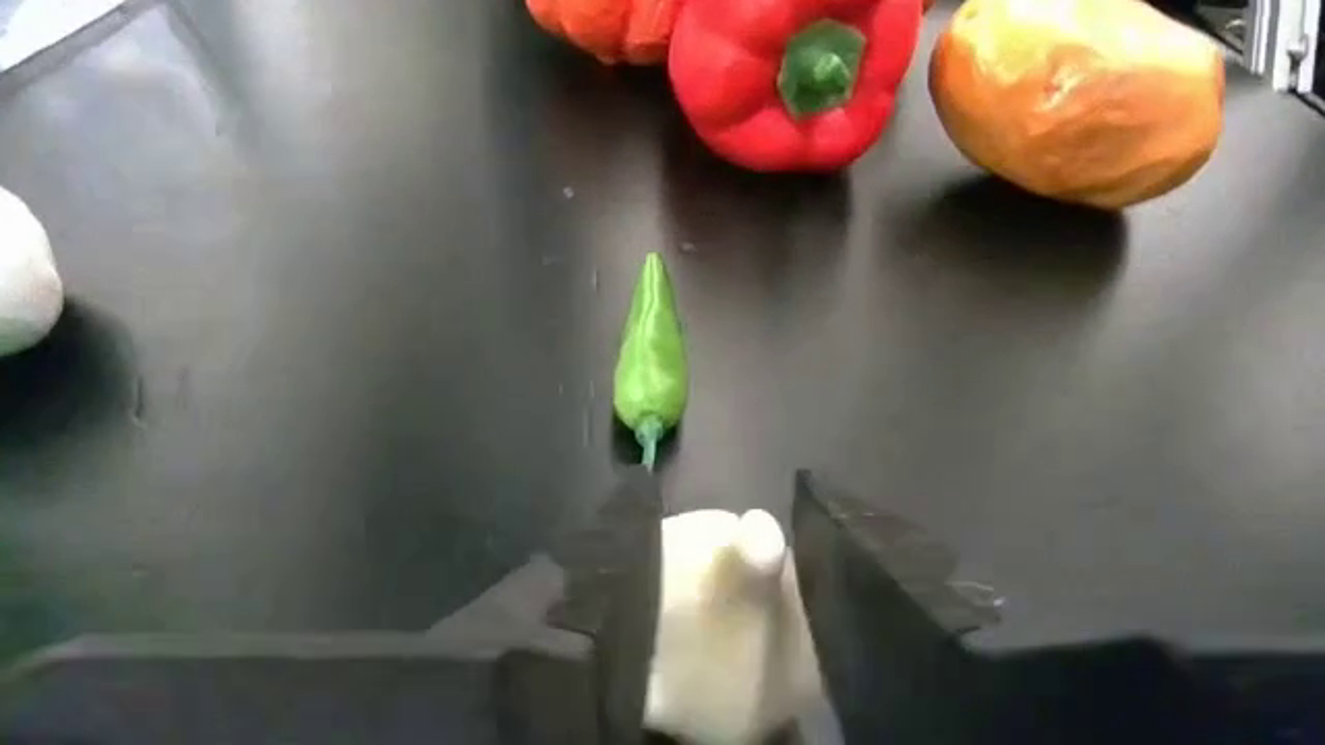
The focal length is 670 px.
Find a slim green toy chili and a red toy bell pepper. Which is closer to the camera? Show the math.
Slim green toy chili: at (651, 356), depth ≈ 15.1 cm
Red toy bell pepper: at (793, 75), depth ≈ 19.2 cm
Comparison: 15.1 < 19.2
Closer to the camera: slim green toy chili
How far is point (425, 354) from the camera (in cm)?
16.5
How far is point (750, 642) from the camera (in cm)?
10.2
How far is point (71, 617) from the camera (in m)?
0.118
